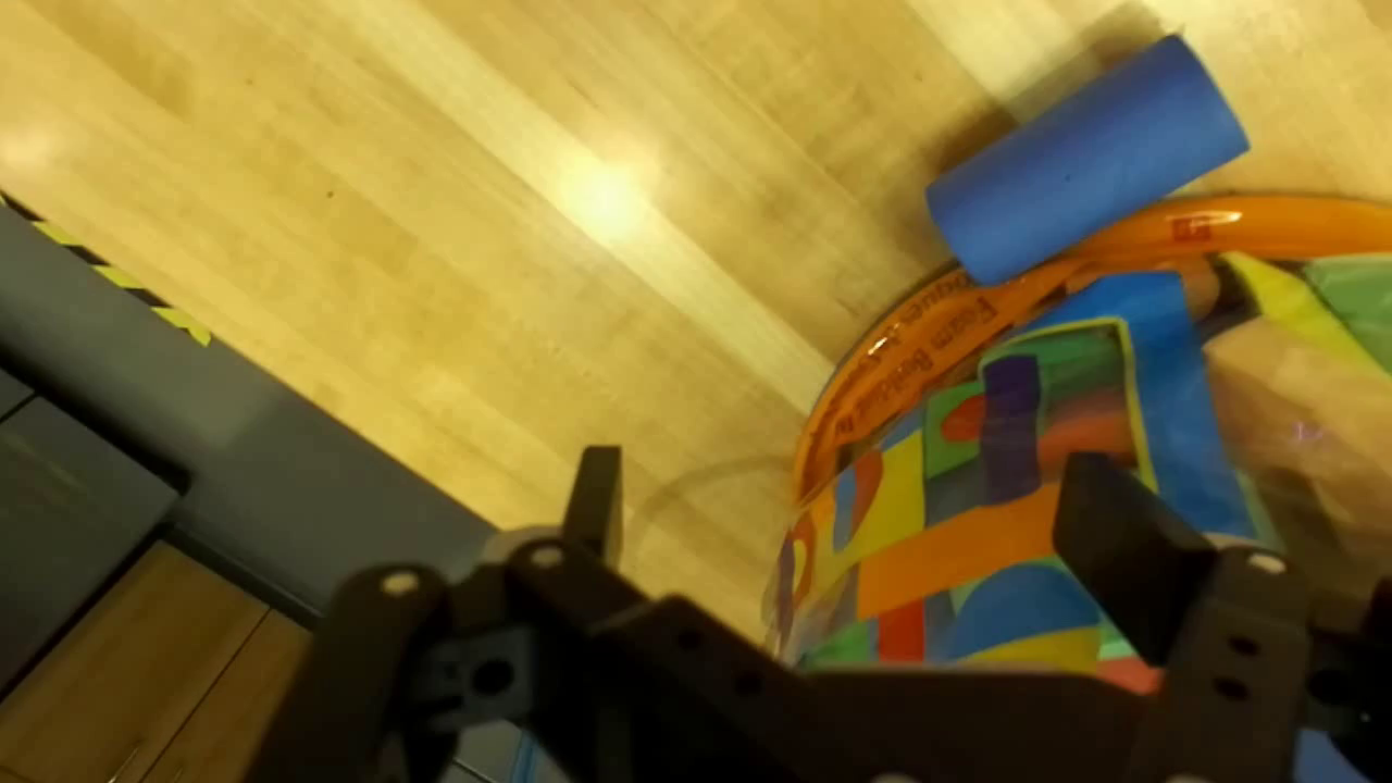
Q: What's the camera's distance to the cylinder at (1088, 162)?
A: 209 millimeters
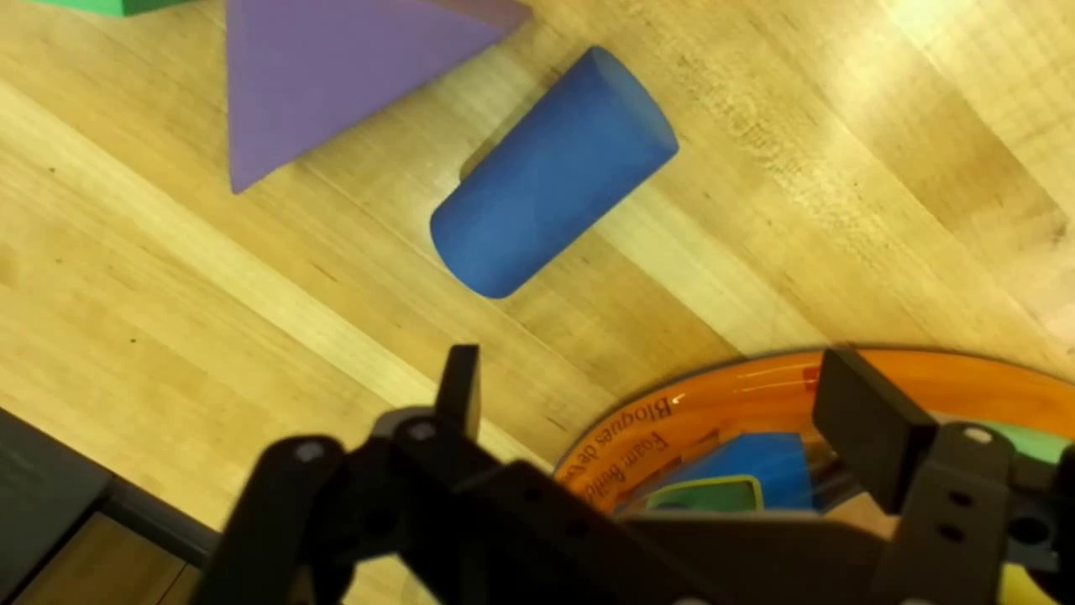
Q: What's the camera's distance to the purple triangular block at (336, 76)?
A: 169 millimeters
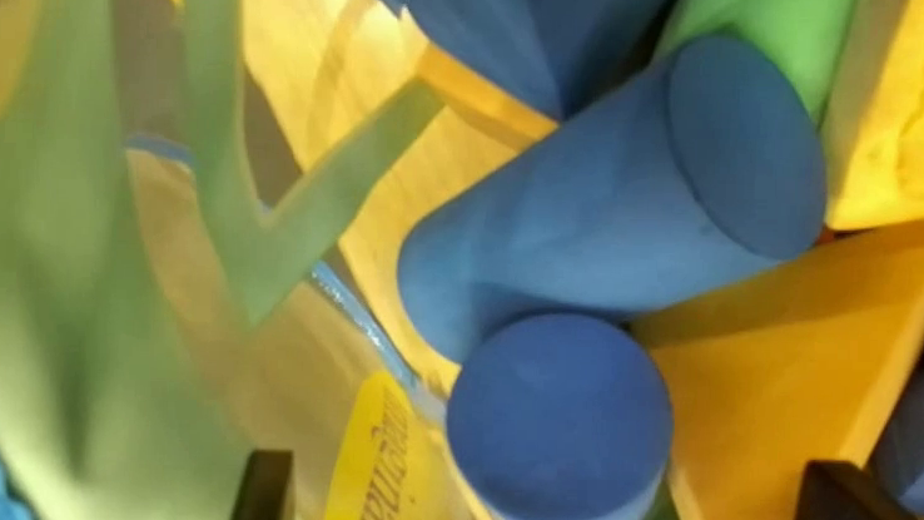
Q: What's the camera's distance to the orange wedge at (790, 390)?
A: 185 millimeters
